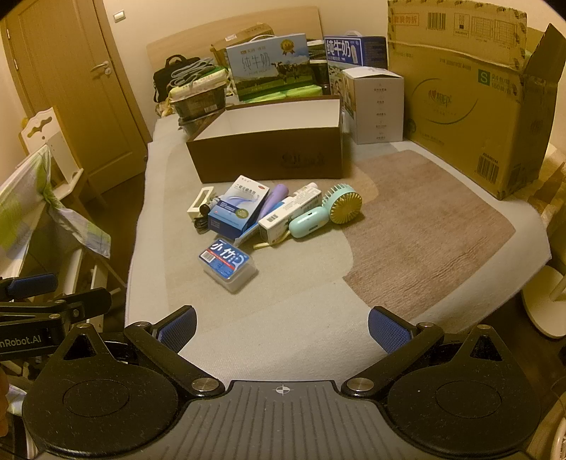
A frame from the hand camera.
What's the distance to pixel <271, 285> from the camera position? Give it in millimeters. 383 millimeters
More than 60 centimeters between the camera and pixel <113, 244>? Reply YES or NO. YES
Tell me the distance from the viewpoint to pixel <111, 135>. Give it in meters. 1.652 meters
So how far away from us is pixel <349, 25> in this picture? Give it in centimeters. 130.2 centimeters
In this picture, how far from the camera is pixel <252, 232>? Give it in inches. 17.0 inches
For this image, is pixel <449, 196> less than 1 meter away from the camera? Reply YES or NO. YES
